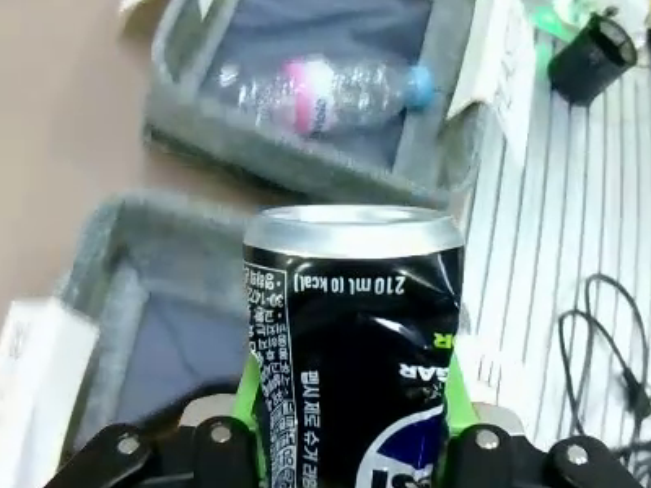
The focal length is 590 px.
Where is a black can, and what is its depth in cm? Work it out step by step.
Pixel: (352, 371)
Edges: (261, 385), (445, 385)
Size in pixels = 445 − 261 = 184 px
Real size ≈ 4.0 cm
Distance = focal length × real size ÷ size in pixels = 590 × 4.0 ÷ 184 = 12.8 cm
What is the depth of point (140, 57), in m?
0.457
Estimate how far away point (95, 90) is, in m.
0.437
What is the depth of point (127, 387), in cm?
36.1
